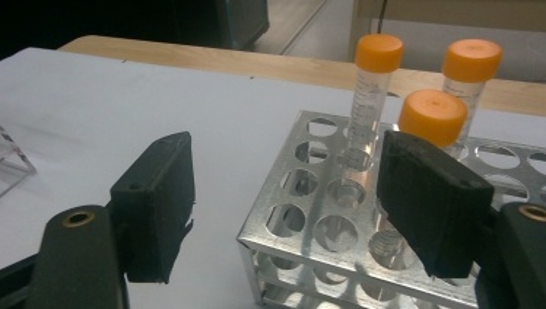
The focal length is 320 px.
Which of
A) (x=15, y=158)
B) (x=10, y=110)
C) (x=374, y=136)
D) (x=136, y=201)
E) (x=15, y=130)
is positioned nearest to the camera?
(x=136, y=201)

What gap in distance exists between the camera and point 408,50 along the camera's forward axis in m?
1.825

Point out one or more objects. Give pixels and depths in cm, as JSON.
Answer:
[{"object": "tube rack", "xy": [335, 235], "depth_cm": 13.9}, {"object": "tubes", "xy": [370, 104], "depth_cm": 16.5}]

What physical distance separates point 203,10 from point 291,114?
127.5cm

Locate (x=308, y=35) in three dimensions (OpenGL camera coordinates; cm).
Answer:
(23.4, 78.3, -209.9)

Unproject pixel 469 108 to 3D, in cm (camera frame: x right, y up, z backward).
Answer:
(9.0, 2.1, -14.8)

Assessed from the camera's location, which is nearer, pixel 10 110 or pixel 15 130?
pixel 15 130

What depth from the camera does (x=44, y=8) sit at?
3.408ft

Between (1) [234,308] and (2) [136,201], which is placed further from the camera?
(1) [234,308]

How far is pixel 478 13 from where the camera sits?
3.936 ft

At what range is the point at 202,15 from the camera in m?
1.413

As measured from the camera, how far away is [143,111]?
1.146ft

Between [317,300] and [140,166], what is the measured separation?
139 mm

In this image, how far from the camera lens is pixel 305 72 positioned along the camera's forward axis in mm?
427

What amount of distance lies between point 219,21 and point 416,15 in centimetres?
84.8

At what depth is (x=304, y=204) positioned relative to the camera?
0.494 feet

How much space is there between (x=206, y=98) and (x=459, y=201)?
0.319m

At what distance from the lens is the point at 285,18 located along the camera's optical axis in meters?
2.347
